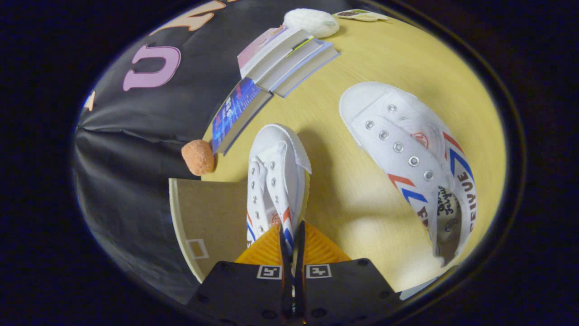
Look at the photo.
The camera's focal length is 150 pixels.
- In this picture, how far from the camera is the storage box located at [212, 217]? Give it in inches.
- around 8.6in
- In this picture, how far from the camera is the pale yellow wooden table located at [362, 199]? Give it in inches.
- around 6.8in
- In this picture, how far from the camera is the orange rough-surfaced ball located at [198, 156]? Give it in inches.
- around 17.5in
